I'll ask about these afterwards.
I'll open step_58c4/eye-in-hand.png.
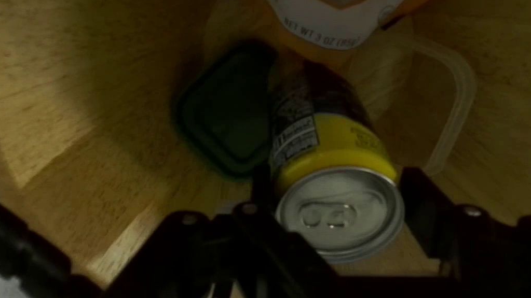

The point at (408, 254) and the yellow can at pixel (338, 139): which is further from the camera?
The point at (408, 254)
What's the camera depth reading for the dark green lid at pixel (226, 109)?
262 millimetres
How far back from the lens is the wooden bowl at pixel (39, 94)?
176 millimetres
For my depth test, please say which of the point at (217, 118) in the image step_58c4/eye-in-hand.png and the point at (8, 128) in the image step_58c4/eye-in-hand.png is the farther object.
The point at (217, 118) in the image step_58c4/eye-in-hand.png
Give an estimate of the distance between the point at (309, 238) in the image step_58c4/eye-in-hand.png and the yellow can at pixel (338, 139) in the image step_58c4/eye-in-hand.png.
43 millimetres
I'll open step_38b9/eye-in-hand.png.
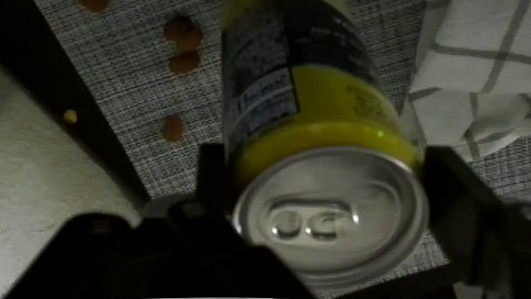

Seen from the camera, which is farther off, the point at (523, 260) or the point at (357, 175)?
The point at (357, 175)
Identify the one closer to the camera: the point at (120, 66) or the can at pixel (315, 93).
The can at pixel (315, 93)
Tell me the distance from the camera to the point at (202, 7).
292 millimetres
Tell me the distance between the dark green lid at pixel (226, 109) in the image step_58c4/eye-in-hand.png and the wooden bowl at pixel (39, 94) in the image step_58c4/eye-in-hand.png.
116 millimetres
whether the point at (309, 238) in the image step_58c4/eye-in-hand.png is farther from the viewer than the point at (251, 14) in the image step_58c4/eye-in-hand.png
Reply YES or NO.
NO
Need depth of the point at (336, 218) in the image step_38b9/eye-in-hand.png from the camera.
157 millimetres
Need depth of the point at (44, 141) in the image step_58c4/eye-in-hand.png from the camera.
188 millimetres
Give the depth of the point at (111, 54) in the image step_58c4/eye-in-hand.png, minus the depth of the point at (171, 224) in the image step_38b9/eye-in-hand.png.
88 millimetres
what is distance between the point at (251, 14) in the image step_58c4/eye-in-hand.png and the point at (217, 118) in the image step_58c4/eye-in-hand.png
80 millimetres
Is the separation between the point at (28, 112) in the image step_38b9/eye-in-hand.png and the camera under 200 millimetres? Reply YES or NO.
NO
